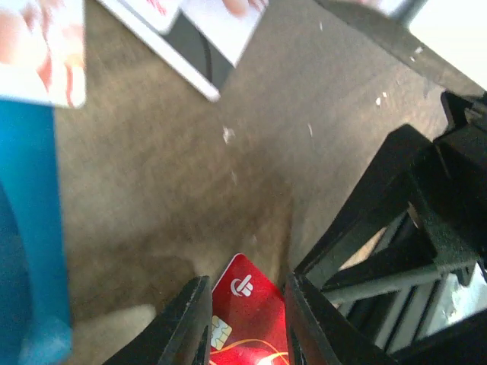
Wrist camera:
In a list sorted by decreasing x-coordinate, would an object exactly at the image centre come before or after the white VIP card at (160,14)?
Before.
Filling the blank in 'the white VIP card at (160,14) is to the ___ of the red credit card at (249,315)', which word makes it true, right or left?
Left.
